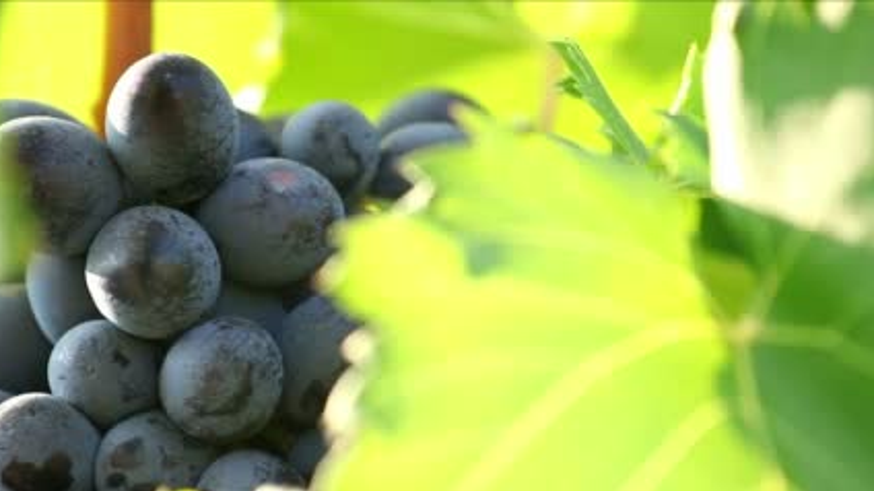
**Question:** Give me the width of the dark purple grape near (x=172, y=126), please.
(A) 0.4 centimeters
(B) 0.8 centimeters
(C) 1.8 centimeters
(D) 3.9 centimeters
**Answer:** C

